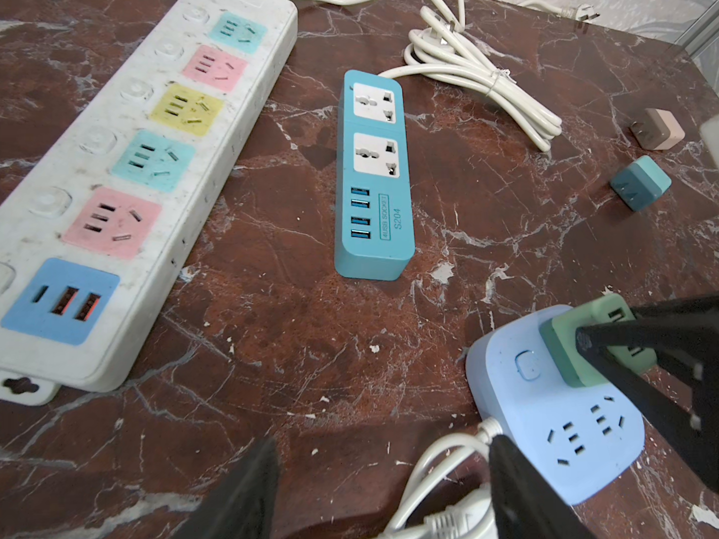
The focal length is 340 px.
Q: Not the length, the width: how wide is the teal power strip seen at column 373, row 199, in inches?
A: 2.0 in
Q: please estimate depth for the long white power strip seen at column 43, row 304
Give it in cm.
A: 15.5 cm
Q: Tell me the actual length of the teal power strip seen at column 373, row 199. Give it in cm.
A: 16.2 cm
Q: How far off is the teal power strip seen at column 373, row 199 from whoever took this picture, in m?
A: 0.229 m
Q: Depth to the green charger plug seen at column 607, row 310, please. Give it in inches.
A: 7.3 in
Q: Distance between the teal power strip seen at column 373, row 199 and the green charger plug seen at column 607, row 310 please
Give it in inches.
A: 6.0 in
